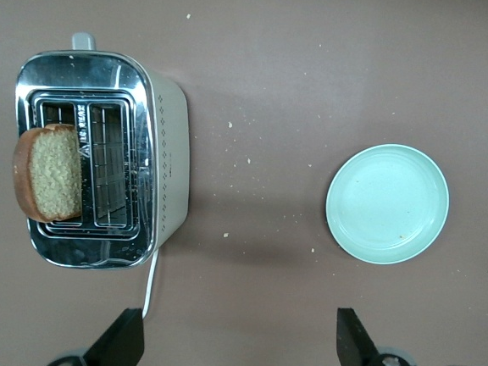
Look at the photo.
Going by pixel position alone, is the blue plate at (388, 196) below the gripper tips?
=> no
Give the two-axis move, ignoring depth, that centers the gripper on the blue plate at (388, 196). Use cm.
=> right 21.7, up 2.1
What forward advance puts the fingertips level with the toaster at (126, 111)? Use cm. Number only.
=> 19.9
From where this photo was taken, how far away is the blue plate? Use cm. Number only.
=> 53.8
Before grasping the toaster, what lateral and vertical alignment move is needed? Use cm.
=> left 13.5, up 13.1
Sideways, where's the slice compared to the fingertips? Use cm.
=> left 21.3
